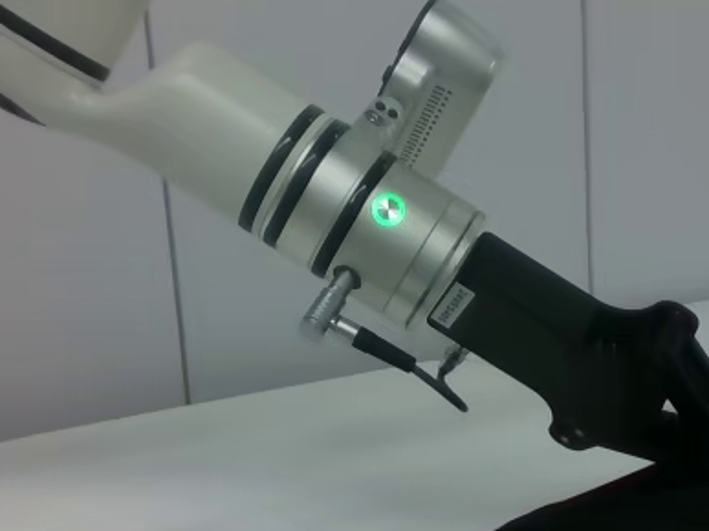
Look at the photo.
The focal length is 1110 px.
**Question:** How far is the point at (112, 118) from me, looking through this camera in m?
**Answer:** 0.469 m

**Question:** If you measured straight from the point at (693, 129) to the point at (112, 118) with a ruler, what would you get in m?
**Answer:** 0.718 m

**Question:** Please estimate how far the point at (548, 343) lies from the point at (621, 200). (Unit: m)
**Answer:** 0.591 m

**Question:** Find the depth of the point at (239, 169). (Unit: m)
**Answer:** 0.463 m

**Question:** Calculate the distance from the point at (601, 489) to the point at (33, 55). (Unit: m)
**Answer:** 0.327 m

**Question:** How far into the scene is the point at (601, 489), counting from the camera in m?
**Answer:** 0.538 m

